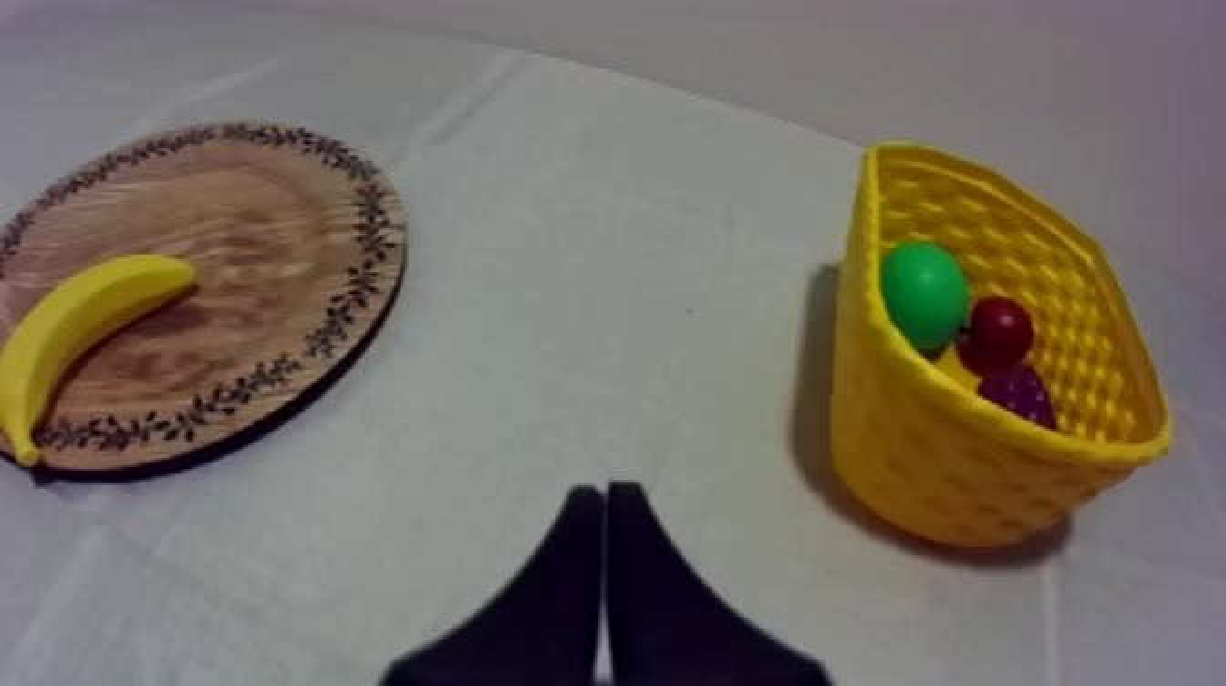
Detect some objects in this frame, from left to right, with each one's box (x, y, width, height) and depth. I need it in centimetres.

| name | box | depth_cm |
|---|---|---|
| round wooden board | [0, 122, 405, 358] | 38.0 |
| yellow banana | [0, 255, 195, 212] | 28.6 |
| yellow woven basket | [832, 144, 339, 403] | 27.0 |
| green ball | [881, 243, 88, 109] | 38.4 |
| red ball | [960, 297, 74, 79] | 39.7 |
| purple grape bunch | [978, 363, 80, 68] | 34.7 |

